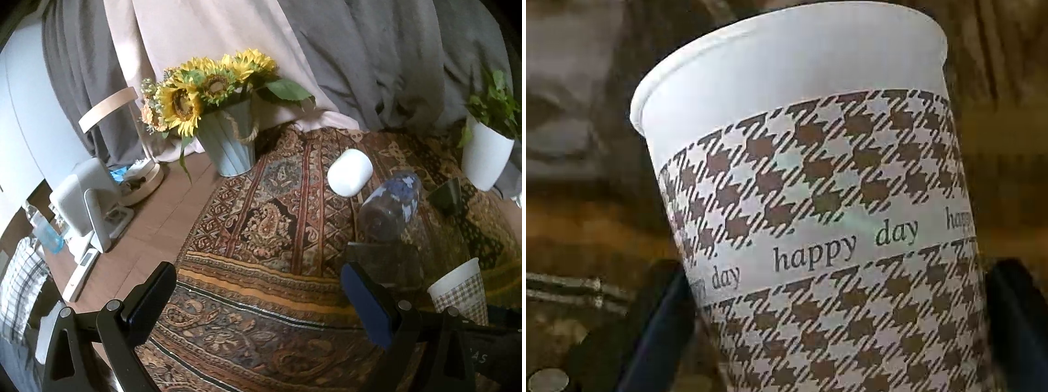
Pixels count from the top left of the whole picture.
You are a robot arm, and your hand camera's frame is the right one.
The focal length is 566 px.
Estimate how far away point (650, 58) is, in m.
0.15
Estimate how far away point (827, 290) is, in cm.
8.6
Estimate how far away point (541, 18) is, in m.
0.15
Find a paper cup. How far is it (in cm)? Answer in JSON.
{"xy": [829, 265], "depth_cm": 8.6}
